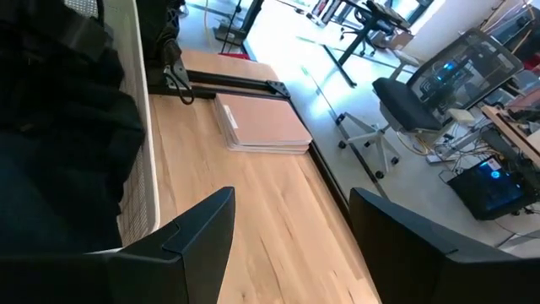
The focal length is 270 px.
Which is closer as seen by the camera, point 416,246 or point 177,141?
point 416,246

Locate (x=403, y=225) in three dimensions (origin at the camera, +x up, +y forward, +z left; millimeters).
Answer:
(-19, 72, -36)

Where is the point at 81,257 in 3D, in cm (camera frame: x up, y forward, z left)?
(-1.3, 3.4, 2.4)

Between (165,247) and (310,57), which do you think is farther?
(310,57)

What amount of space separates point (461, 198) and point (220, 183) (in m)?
3.04

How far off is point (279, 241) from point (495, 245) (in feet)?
9.71

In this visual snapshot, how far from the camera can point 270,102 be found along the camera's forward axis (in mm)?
728

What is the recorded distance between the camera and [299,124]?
0.72 metres

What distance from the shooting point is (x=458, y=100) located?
6.950 ft

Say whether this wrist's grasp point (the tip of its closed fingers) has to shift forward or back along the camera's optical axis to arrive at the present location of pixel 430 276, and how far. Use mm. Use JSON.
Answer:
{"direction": "back", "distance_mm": 48}

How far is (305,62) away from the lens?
3.10 m

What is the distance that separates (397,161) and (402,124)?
0.67 metres

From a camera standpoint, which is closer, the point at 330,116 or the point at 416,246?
the point at 416,246

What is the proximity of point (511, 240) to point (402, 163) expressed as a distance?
1.25 m

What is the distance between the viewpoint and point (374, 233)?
0.282ft

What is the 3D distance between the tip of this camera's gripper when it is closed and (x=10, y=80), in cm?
30.2

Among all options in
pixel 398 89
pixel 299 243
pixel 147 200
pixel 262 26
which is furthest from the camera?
pixel 262 26

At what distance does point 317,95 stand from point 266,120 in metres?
2.18

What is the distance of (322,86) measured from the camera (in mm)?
2931

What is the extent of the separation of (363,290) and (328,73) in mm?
3006

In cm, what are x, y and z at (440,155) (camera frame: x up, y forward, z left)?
(-3.4, 311.9, -198.0)

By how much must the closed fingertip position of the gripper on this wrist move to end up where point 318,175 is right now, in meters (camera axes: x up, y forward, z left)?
(-0.037, 0.565, -0.111)

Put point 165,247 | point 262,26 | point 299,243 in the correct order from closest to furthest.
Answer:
point 165,247 → point 299,243 → point 262,26

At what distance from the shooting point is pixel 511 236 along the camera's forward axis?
8.701 feet

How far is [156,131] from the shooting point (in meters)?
0.53

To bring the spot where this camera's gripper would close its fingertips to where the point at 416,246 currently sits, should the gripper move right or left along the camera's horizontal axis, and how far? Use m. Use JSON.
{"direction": "right", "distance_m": 0.026}

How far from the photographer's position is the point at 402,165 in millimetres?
2612
